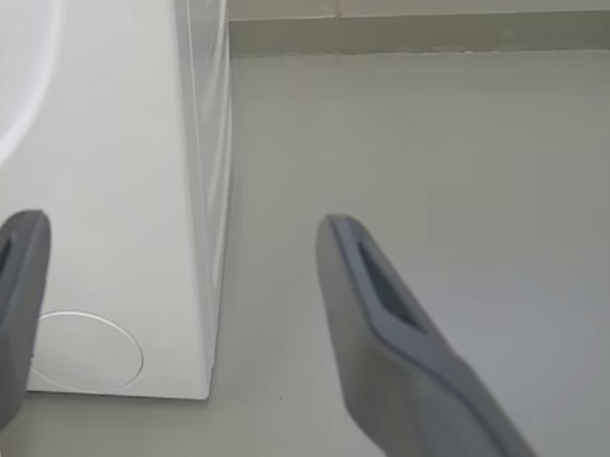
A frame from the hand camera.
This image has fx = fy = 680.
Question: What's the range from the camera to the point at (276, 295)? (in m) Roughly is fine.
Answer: 0.73 m

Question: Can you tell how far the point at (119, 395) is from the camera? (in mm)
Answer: 594 mm

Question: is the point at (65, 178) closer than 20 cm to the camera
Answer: no

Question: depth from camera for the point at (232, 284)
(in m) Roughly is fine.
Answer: 0.74 m

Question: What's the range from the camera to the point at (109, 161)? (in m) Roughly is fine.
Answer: 0.43 m

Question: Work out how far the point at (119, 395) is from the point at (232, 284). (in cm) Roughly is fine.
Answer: 19 cm

